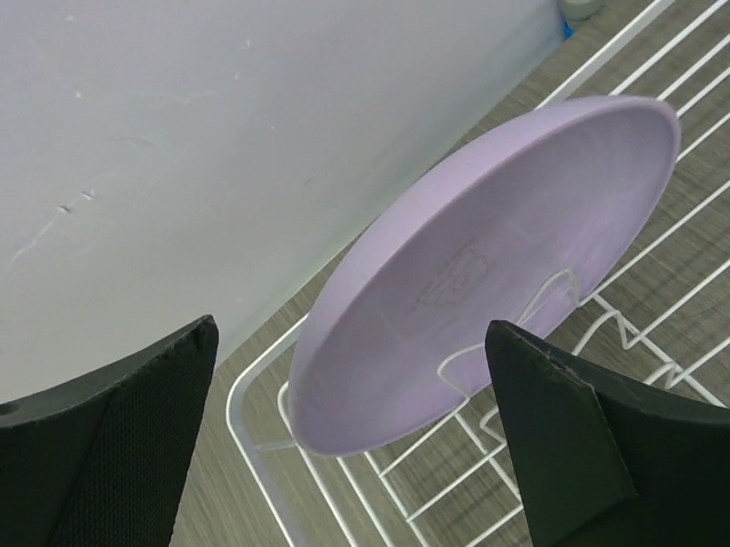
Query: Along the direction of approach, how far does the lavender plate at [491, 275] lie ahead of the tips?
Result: about 52 mm
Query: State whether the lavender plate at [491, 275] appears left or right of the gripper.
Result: right
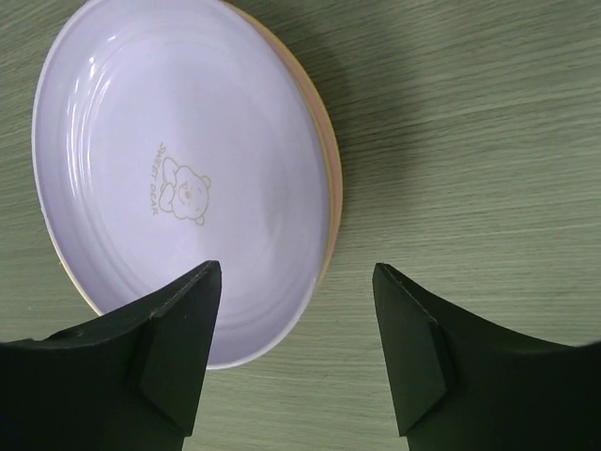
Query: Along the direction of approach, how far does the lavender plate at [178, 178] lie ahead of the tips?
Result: about 81 mm
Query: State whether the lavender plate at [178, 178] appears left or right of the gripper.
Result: left
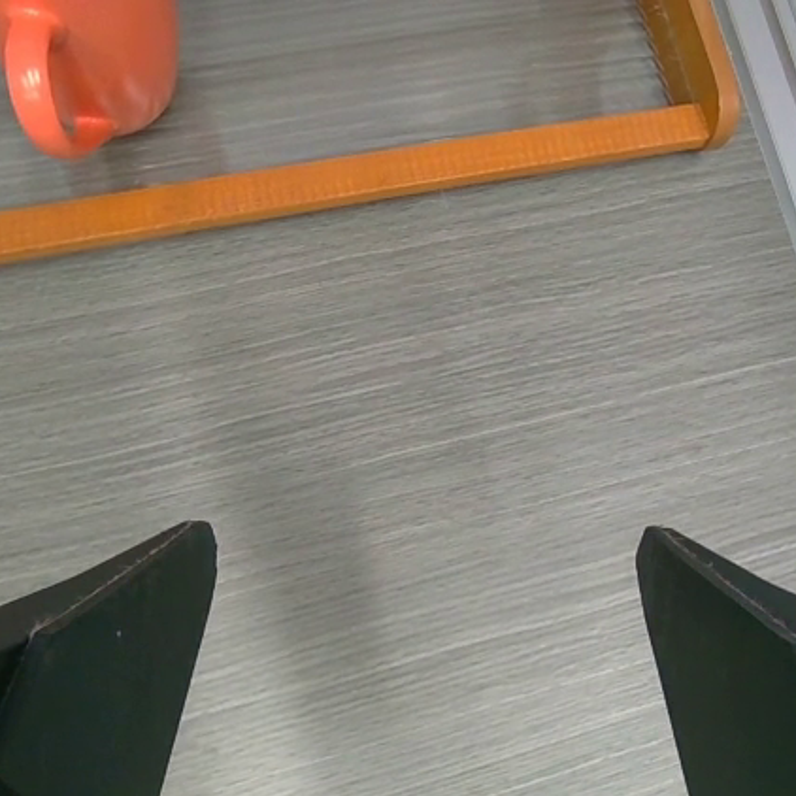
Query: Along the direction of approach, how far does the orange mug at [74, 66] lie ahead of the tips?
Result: about 185 mm
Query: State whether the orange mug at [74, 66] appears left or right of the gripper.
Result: left
